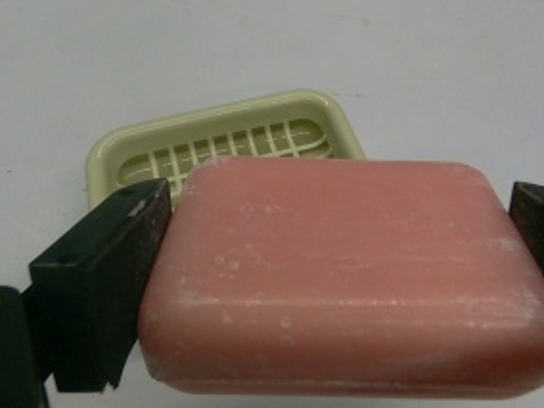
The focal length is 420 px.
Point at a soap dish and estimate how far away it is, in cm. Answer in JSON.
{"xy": [290, 125], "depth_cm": 21.6}
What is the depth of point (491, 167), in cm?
23.0
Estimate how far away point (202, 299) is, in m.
0.068
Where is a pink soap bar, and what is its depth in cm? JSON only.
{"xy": [349, 282], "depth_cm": 7.1}
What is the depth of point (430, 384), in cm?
6.8
